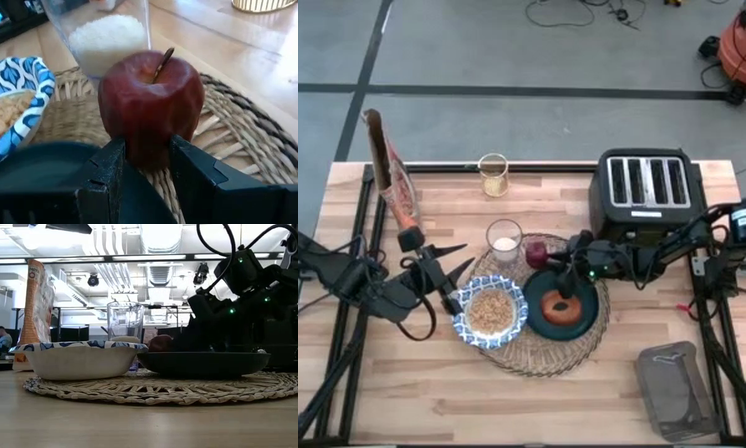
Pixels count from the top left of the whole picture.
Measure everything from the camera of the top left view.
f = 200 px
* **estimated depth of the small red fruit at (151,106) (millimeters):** 98
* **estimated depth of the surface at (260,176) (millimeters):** 136
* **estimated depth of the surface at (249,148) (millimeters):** 149
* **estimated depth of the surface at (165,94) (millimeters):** 101
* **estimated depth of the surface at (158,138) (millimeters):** 105
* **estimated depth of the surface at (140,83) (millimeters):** 108
